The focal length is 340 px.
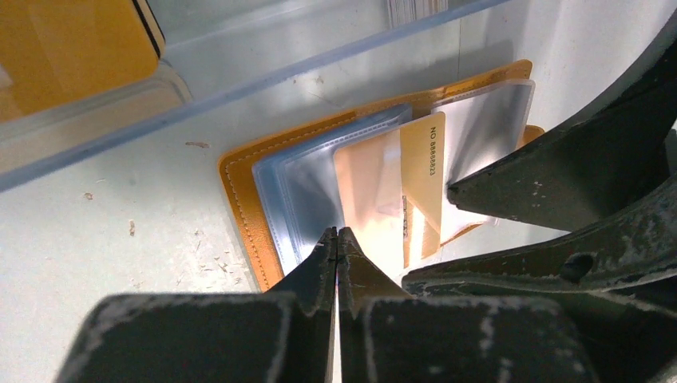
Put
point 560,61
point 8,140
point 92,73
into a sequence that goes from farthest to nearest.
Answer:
1. point 560,61
2. point 8,140
3. point 92,73

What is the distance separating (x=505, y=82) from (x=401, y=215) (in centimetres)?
8.5

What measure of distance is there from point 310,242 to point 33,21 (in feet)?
0.37

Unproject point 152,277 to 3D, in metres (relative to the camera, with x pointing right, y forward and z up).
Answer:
(-0.072, 0.130, -0.032)

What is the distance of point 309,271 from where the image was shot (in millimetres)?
95

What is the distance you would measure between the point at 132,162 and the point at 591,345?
0.15 metres

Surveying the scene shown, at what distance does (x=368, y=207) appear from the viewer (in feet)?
0.51

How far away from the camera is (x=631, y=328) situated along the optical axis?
96mm

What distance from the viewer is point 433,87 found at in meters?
0.16

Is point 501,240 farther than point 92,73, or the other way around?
point 501,240

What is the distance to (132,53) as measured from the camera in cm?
6.2

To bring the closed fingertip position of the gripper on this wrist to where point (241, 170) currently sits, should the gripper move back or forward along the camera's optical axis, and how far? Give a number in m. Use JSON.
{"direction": "back", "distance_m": 0.024}

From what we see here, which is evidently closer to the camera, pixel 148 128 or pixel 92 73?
pixel 92 73

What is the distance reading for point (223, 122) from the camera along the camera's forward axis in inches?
4.59

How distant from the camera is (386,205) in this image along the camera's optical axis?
0.523ft

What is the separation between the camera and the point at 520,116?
0.18 metres

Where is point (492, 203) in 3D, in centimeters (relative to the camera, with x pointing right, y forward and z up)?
(7.7, 17.3, -0.6)

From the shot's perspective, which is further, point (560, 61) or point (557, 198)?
point (560, 61)

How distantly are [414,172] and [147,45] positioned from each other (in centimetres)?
12.0

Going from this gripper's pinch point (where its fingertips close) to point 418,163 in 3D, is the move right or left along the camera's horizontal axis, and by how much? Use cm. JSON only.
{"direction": "right", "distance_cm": 3.7}

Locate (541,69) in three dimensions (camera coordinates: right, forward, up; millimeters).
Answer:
(112, 190, 69)

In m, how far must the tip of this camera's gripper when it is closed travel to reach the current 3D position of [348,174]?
0.03

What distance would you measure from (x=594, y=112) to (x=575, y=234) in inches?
2.56

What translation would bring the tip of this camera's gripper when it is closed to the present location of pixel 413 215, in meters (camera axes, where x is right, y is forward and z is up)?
(0.038, 0.023, 0.007)

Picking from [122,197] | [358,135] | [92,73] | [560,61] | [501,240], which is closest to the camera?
[92,73]

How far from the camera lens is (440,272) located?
0.13 metres

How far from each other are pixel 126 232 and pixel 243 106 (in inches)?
2.32
